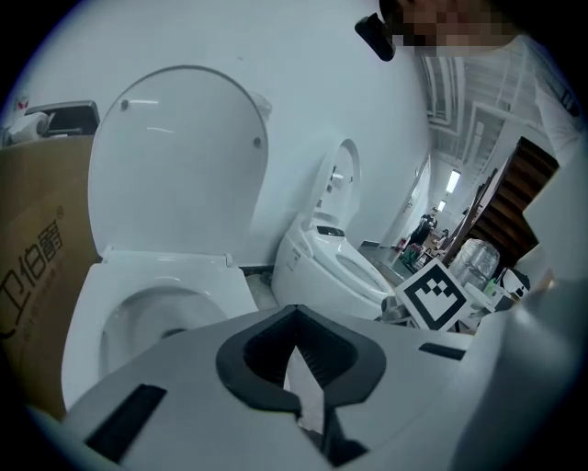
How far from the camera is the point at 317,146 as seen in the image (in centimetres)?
65.9

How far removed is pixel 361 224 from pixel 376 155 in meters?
0.720

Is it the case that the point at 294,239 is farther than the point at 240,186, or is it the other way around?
the point at 294,239

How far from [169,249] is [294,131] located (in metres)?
0.660

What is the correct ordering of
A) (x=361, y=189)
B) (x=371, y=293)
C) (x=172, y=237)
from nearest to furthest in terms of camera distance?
(x=172, y=237)
(x=371, y=293)
(x=361, y=189)

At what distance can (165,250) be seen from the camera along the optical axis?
24.3 cm

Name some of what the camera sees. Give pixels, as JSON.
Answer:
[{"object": "seat", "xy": [164, 269]}]

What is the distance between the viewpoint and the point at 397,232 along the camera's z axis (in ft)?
8.833

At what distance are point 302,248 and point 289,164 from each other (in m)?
0.416

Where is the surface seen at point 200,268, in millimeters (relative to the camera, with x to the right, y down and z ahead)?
(-217, 74, 283)

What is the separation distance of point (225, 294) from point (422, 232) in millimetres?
3854

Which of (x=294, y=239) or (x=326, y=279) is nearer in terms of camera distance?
(x=326, y=279)

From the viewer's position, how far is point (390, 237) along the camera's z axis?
258.7 centimetres

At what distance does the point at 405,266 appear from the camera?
2.188 meters

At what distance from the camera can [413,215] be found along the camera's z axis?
2.943 metres

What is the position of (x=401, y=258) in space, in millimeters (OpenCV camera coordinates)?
(2244, 479, 2481)

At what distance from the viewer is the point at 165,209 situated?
0.697 ft

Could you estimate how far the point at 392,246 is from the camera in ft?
10.328
